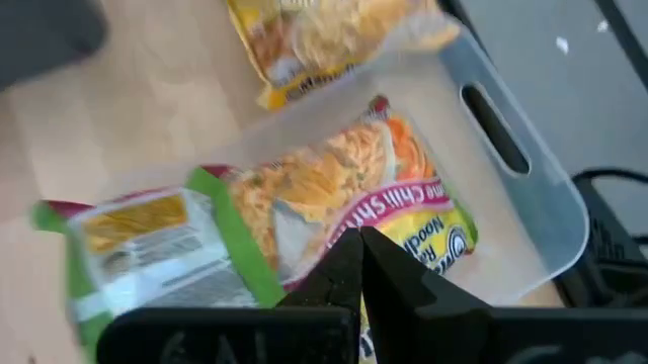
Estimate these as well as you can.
point (421, 104) depth - 24 centimetres
point (524, 285) depth - 22 centimetres
point (464, 226) depth - 19 centimetres
point (82, 333) depth - 11 centimetres
point (425, 178) depth - 19 centimetres
point (563, 216) depth - 21 centimetres
camera depth of point (510, 100) - 22 centimetres
